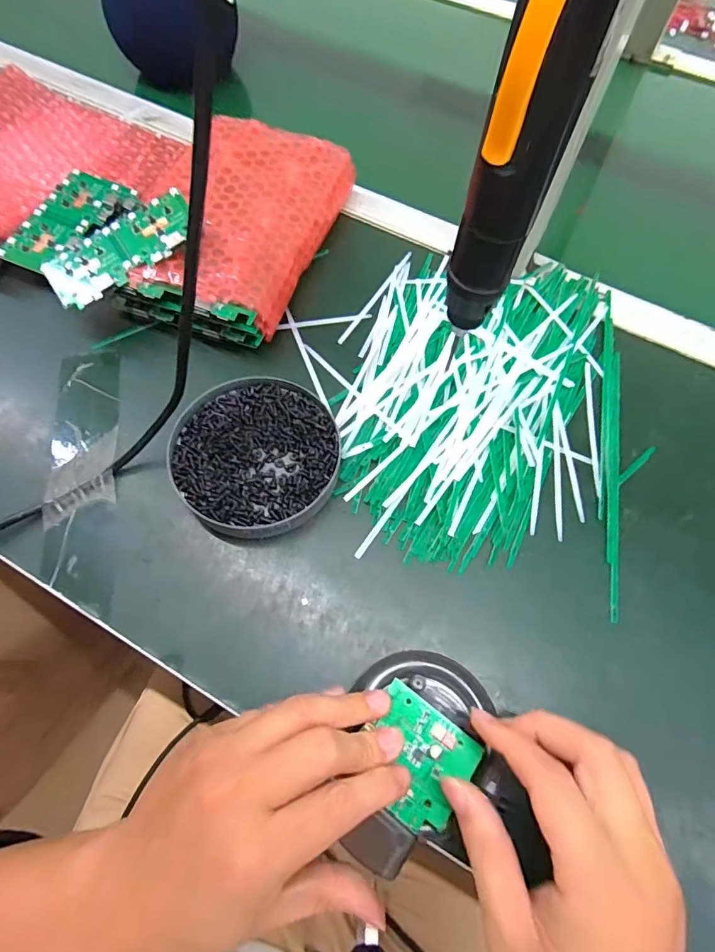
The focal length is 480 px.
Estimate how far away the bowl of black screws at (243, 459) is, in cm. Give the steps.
Edge pixels: (166, 459), (340, 459)
True span: about 12.0 cm
Apparent span = 340 - 166 = 174 px
Depth = focal length * true span / apparent span = 480 * 12.0 / 174 = 33.1 cm
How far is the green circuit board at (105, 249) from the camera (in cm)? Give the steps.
Edge pixels: (51, 288), (188, 208)
True span: about 11.9 cm
Apparent span = sqrt((188 - 51)^2 + (288 - 208)^2) = 159 px
Depth = focal length * true span / apparent span = 480 * 11.9 / 159 = 35.9 cm
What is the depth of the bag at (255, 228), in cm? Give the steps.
Edge pixels: (287, 131), (213, 314)
True span: about 16.7 cm
Apparent span = sqrt((287 - 213)^2 + (314 - 131)^2) = 197 px
Depth = focal length * true span / apparent span = 480 * 16.7 / 197 = 40.7 cm
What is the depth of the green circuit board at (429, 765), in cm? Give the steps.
Edge pixels: (384, 689), (479, 765)
True span: about 6.5 cm
Apparent span = sqrt((479 - 384)^2 + (765 - 689)^2) = 122 px
Depth = focal length * true span / apparent span = 480 * 6.5 / 122 = 25.6 cm
